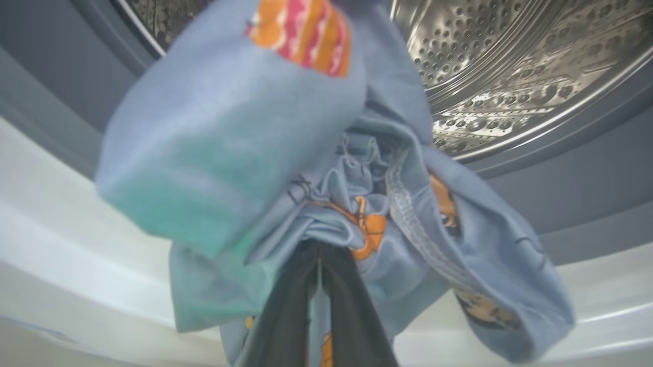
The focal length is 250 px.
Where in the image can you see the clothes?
(230, 142)

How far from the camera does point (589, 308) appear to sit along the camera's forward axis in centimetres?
12.9

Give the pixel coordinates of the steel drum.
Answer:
(509, 76)

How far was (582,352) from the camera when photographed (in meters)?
0.14

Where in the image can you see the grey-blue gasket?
(587, 189)
